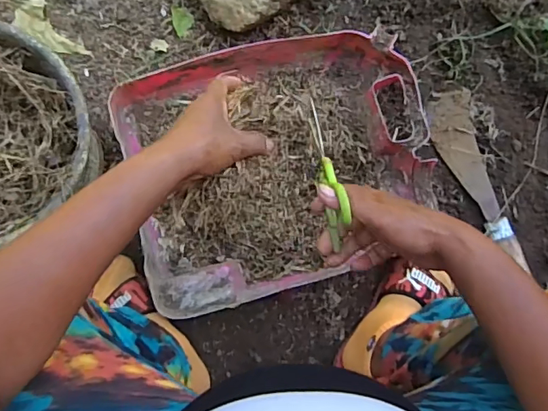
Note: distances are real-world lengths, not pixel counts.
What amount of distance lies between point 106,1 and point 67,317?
0.650m

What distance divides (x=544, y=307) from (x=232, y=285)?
1.390 ft

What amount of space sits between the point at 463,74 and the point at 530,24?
13.5 cm

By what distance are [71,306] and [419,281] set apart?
1.643 feet

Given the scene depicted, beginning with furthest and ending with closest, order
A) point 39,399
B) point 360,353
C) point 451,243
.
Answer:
point 360,353, point 451,243, point 39,399

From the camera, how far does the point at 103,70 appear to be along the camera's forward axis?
0.817 metres

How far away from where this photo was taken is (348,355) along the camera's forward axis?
70.6cm

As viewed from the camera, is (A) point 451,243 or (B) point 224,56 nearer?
(A) point 451,243

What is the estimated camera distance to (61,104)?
0.606 m

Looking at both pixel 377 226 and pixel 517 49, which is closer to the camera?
pixel 377 226

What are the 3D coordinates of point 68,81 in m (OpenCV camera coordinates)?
(-0.234, -0.142, 0.574)

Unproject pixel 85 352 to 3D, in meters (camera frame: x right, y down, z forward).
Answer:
(-0.156, 0.122, 0.419)

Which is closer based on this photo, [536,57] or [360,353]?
[360,353]

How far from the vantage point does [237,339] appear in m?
0.768

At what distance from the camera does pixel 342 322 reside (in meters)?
0.767

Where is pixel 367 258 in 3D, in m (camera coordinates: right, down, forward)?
(0.100, 0.057, 0.538)

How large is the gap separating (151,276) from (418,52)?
1.779ft

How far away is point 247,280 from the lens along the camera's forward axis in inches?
30.04

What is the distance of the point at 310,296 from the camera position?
77.3 cm

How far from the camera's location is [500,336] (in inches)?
15.69

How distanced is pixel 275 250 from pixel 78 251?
41.8 cm

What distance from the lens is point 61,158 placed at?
621 millimetres

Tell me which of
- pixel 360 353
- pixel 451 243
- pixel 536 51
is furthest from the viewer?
pixel 536 51
